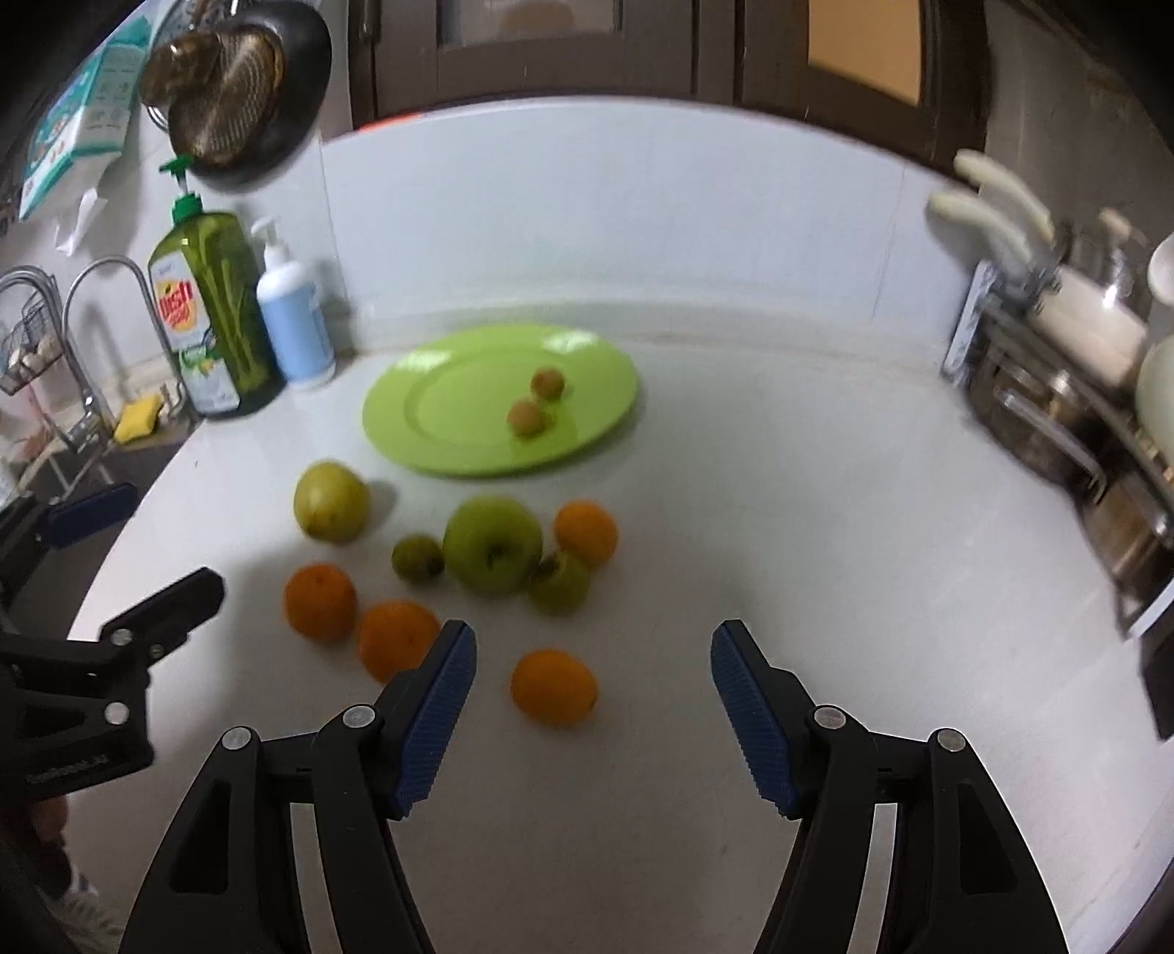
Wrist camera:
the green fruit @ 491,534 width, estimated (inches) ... 2
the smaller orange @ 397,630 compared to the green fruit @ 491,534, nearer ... smaller orange
